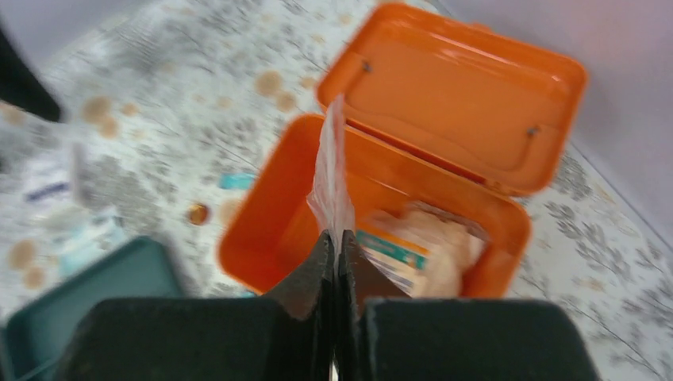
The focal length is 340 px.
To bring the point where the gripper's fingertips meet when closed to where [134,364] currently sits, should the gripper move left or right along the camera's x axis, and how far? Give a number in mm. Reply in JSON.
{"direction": "left", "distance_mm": 17}

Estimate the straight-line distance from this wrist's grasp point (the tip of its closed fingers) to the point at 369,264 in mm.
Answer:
49

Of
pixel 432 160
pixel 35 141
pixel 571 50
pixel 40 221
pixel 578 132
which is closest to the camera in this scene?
pixel 432 160

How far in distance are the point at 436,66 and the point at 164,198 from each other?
1.212ft

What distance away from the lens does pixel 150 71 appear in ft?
1.648

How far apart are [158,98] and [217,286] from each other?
28.4 centimetres

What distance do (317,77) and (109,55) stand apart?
337 mm

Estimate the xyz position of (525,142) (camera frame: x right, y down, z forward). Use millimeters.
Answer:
(166, -46, 304)

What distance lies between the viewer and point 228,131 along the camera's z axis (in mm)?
456

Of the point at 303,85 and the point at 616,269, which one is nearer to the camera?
the point at 616,269

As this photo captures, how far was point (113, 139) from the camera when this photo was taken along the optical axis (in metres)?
0.482

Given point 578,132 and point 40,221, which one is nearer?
point 578,132

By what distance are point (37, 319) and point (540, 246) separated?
0.610 m

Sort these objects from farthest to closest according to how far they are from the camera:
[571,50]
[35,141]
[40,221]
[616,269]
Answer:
[35,141], [40,221], [616,269], [571,50]

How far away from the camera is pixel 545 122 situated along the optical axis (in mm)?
310

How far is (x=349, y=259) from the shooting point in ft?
0.341

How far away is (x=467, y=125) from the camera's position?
1.056 feet

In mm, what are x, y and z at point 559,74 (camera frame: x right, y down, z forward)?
(210, -115, 324)

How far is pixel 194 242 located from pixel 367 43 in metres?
0.310

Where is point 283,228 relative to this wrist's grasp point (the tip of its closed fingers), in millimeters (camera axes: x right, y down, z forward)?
(-64, 21, 245)

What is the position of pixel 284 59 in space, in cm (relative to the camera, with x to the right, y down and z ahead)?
(-7.6, -18.5, 47.1)

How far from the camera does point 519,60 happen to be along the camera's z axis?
1.100ft

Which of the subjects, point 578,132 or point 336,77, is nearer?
point 336,77

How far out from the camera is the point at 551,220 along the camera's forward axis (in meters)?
0.369

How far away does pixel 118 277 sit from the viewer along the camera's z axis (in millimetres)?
427

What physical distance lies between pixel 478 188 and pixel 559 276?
0.557 ft

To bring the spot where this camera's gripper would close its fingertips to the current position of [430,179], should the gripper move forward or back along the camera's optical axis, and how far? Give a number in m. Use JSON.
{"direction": "forward", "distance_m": 0.166}
